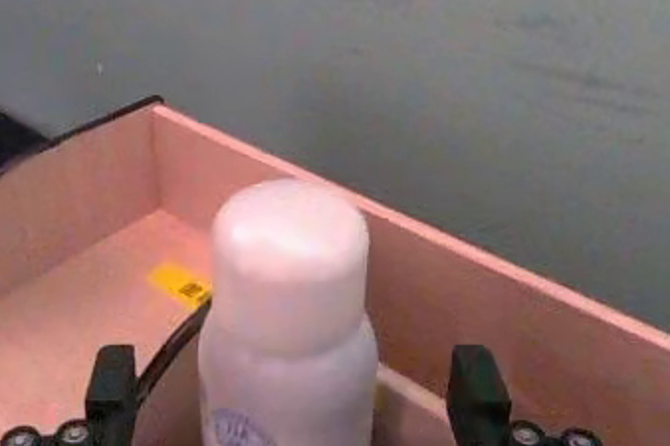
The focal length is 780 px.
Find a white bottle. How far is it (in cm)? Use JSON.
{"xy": [286, 339], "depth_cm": 16.9}
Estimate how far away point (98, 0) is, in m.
0.497
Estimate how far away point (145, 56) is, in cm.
48.6
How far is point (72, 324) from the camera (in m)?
0.300
